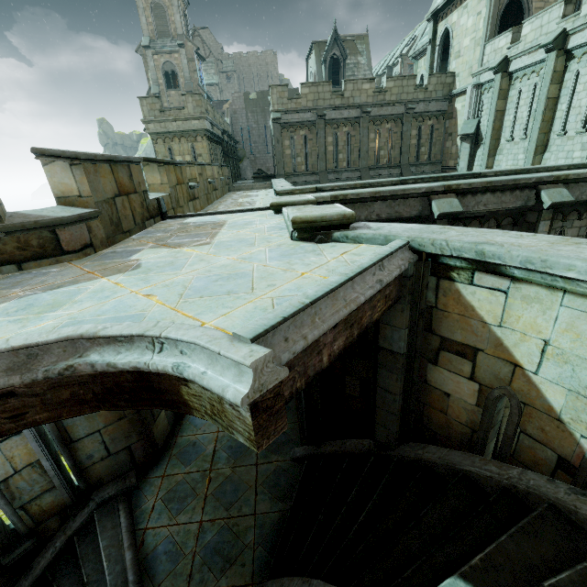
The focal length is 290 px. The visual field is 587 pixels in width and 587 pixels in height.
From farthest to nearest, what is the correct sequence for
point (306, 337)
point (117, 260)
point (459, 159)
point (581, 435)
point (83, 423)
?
point (459, 159), point (83, 423), point (117, 260), point (581, 435), point (306, 337)

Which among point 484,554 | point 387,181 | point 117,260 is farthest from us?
point 387,181

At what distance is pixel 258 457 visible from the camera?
612 centimetres

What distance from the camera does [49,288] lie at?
3.26 metres

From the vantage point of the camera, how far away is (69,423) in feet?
16.1

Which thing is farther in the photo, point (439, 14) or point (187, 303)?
point (439, 14)

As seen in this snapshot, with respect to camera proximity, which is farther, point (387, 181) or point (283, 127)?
point (283, 127)

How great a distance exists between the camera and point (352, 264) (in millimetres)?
2916

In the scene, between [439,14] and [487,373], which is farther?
[439,14]

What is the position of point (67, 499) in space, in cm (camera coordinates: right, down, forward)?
(-400, 364, 519)

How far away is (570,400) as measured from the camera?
2887mm

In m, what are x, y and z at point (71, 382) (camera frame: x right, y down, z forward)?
(-1.63, 0.65, 2.16)

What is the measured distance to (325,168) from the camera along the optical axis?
22.3 m

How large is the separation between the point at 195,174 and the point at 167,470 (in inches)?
399

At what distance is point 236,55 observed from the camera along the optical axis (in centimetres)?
6481

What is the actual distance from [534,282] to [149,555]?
656cm

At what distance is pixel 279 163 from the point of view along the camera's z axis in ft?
71.9

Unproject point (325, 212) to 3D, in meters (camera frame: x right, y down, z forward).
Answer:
(0.45, -1.16, 4.18)

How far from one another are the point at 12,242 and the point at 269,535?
19.0 feet

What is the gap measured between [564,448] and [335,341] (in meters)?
2.76

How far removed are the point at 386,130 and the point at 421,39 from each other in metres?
10.1

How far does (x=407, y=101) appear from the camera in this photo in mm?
20906

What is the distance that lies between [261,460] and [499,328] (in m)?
5.06
